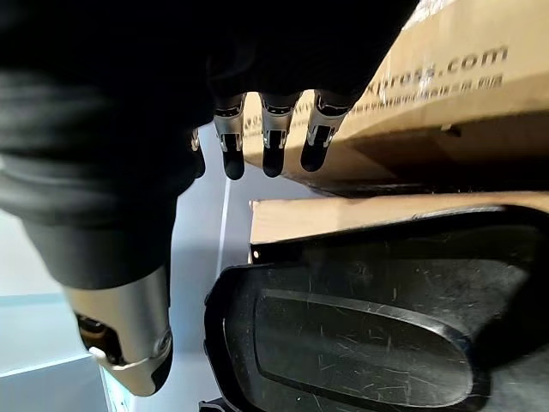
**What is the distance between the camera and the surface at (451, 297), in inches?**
6.2 in

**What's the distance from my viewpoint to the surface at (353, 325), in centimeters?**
19.4 cm

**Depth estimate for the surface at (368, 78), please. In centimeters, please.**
7.7 cm

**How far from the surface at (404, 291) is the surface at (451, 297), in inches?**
1.0 in

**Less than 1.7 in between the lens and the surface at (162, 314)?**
no

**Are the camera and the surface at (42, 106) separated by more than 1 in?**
yes

